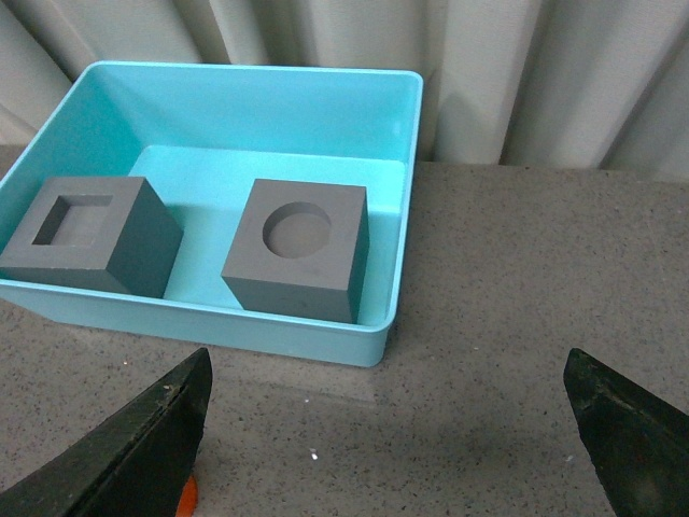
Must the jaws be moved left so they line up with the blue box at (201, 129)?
yes
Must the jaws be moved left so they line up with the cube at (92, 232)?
yes
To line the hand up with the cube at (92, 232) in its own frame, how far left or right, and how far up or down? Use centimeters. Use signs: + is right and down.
-21.2, 7.9
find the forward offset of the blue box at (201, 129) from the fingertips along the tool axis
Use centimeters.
38.6
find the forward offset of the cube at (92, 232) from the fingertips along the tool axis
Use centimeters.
23.2
